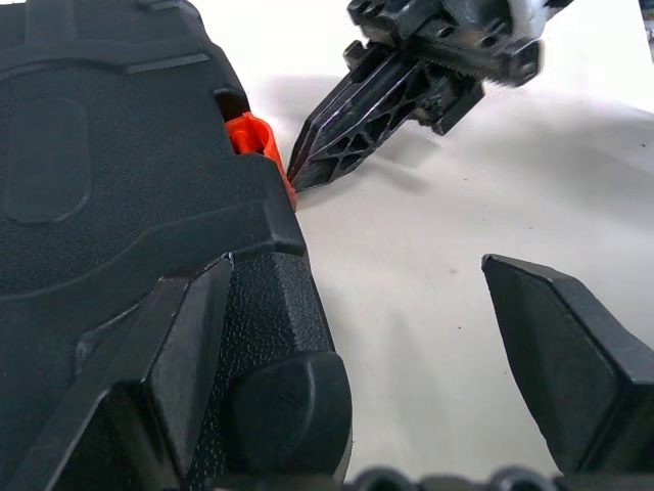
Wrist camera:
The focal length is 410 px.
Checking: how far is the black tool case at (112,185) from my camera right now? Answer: The black tool case at (112,185) sits 0.122 meters from the camera.
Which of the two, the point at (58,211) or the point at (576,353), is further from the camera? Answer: From the camera's viewpoint, the farther of the point at (58,211) and the point at (576,353) is the point at (58,211).
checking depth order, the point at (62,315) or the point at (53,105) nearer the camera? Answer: Between the point at (62,315) and the point at (53,105), the one closer to the camera is the point at (62,315).
